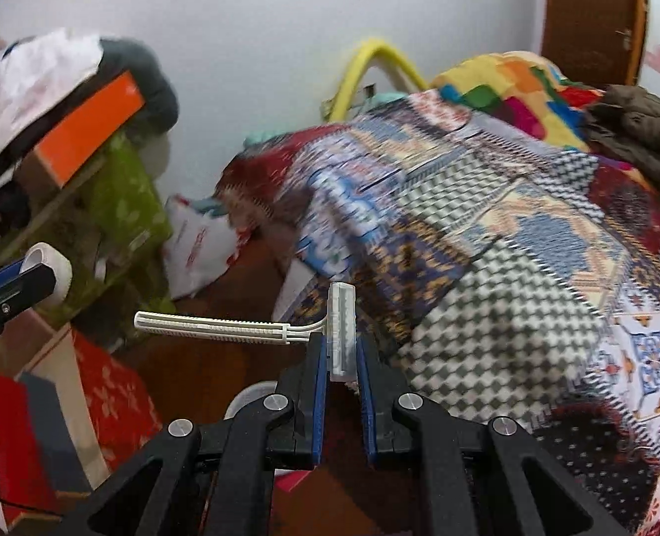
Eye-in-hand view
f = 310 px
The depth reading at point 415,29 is 115.1 centimetres.
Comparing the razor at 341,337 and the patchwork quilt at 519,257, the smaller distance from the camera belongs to the razor.
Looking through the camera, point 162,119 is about 74.3 centimetres away.
